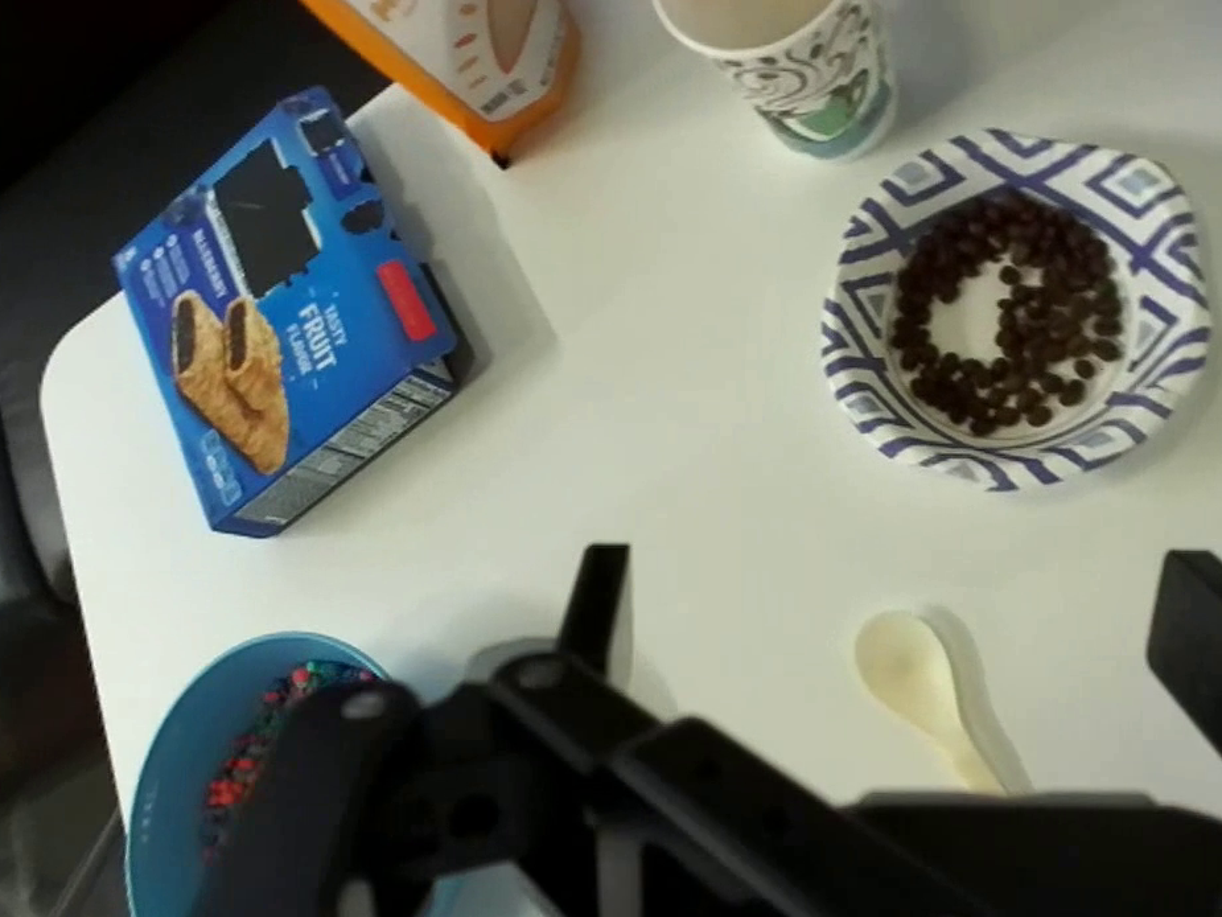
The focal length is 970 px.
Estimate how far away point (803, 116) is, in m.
0.408
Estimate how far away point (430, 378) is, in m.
0.484
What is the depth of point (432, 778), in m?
0.109
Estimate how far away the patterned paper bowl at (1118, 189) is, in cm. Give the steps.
Actual size ≈ 14.5 cm
Edges: (838, 264), (1205, 360)
Size in the image = √((1205 - 838)² + (360 - 264)²) = 379 px
Depth = focal length × actual size / size in the image = 970 × 14.5 / 379 = 37.1 cm
